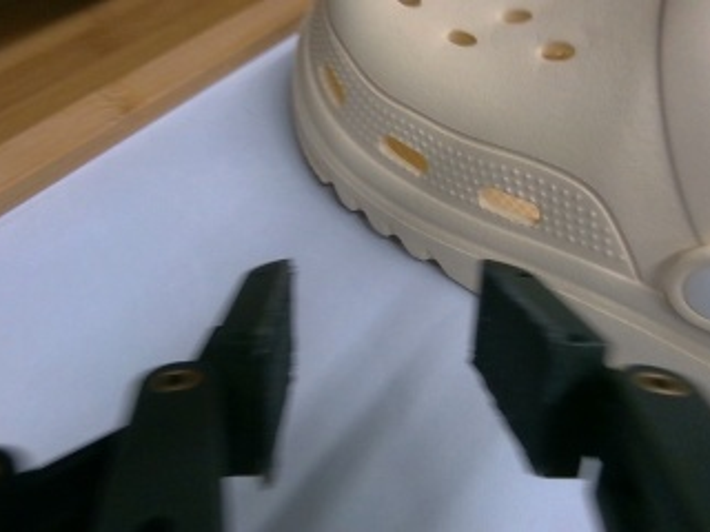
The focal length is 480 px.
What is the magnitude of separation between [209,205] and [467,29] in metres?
0.107

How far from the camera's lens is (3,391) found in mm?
144

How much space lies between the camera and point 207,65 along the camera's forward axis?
207 mm

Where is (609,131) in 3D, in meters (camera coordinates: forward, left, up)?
(0.118, -0.062, 0.033)

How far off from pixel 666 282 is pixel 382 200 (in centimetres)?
8.5

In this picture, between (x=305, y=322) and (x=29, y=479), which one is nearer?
(x=29, y=479)

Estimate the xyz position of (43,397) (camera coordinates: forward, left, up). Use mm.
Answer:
(144, 95, -40)

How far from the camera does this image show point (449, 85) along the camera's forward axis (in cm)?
13.8

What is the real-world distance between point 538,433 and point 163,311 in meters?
0.125

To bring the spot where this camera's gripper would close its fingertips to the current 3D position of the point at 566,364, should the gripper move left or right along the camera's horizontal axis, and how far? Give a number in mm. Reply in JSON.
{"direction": "right", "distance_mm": 25}

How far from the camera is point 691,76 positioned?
106 millimetres

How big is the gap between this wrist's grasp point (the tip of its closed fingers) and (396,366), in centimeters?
5.2

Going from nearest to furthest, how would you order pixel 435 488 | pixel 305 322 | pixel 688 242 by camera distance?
pixel 688 242, pixel 435 488, pixel 305 322

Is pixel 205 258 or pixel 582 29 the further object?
pixel 205 258

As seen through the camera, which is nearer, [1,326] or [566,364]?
[566,364]

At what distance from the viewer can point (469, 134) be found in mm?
137

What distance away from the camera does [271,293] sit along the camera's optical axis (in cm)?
8.7

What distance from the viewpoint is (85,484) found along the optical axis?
0.060 m

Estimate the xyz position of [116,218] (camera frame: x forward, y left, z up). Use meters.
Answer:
(0.175, 0.088, 0.018)

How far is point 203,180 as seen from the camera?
0.610 feet

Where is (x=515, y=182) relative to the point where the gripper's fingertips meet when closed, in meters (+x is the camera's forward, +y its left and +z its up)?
(0.021, -0.038, 0.031)

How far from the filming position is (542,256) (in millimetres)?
141

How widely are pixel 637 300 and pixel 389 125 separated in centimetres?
8.6

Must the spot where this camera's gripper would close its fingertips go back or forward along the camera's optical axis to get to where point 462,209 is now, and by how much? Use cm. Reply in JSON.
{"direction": "forward", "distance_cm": 3.4}

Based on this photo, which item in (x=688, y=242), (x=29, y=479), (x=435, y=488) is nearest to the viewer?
(x=29, y=479)

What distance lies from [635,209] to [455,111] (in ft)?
0.175

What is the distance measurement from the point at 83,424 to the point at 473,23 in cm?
16.6
